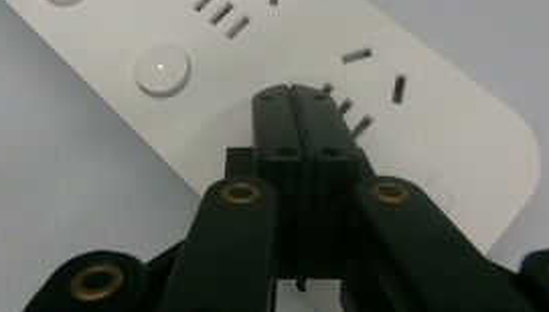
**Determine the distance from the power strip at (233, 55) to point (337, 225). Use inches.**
2.3 in.

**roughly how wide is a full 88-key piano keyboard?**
About 1.2 m

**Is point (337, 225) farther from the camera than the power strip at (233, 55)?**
Nope.

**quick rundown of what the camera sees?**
A black gripper is in the foreground with its fingers closed together. Behind it, a white power strip with a round button lies diagonally on a plain light grey surface.

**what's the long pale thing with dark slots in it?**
It's a white power strip.

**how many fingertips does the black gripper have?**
Two

